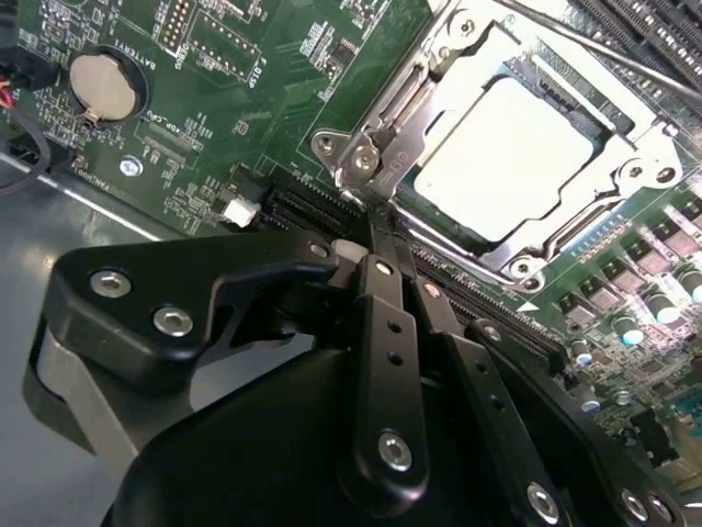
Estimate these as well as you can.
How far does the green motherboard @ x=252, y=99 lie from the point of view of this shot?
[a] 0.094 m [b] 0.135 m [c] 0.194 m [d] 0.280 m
[b]

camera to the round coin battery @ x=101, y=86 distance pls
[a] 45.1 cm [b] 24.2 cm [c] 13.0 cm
[c]

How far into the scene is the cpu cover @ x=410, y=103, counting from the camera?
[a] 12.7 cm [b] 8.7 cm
[a]

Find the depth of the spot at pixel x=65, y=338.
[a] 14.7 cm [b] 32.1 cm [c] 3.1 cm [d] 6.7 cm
[d]

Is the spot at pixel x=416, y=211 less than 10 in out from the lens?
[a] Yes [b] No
[a]

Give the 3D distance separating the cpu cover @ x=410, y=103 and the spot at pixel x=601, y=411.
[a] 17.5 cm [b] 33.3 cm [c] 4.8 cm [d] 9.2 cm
[a]

